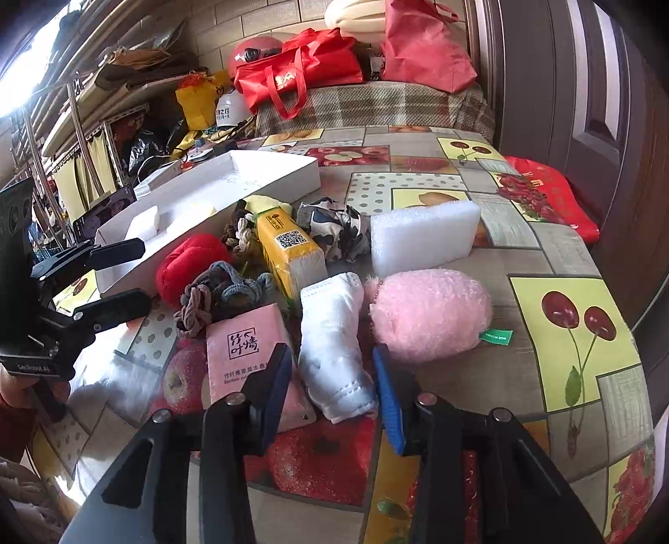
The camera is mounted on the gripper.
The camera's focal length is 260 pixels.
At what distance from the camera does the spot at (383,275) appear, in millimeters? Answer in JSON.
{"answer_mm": 195}

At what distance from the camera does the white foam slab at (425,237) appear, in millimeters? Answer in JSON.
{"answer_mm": 174}

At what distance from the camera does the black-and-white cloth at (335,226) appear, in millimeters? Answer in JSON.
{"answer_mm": 204}

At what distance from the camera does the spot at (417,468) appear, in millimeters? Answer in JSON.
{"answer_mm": 100}

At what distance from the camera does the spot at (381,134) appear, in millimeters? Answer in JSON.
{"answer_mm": 500}

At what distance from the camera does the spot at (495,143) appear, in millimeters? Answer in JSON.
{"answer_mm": 569}

